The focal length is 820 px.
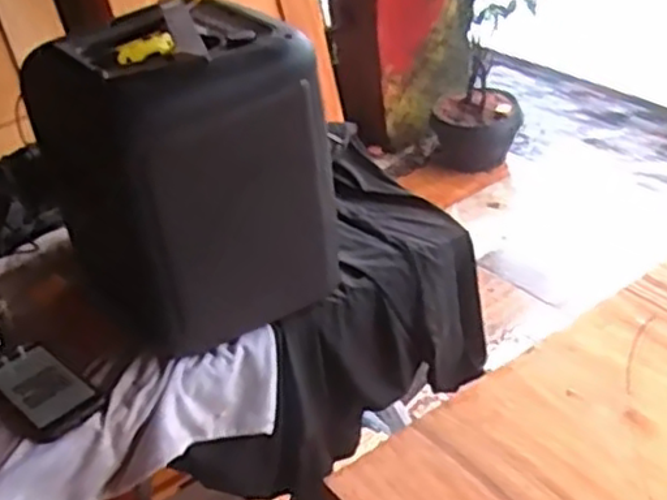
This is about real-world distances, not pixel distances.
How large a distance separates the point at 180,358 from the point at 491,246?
184.1 cm

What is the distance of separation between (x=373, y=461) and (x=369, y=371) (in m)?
0.325

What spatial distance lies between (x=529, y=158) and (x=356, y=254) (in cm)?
196.3

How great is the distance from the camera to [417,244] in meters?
1.053

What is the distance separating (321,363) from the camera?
3.277 ft

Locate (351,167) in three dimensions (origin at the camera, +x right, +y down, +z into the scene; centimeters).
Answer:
(2.6, -12.0, 118.9)

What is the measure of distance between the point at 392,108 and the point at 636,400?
2.271 m

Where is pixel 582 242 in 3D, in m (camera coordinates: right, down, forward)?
(0.796, -0.023, 2.589)

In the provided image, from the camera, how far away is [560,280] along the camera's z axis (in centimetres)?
247.4

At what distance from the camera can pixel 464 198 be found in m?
2.776

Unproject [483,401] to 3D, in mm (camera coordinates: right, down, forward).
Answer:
(147, 148, 794)

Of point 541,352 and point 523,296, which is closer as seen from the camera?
point 541,352

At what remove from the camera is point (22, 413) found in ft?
2.813

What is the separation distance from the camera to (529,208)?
2.713 metres

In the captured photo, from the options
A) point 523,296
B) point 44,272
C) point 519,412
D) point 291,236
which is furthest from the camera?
point 523,296

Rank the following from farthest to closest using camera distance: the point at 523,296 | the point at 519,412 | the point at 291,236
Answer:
the point at 523,296
the point at 291,236
the point at 519,412

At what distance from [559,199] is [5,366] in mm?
2145

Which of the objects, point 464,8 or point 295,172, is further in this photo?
point 464,8

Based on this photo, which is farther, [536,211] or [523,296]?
[536,211]

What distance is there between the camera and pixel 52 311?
101.5 cm

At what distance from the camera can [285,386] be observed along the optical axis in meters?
0.989

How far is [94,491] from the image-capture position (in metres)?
0.863

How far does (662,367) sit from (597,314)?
10.2 centimetres
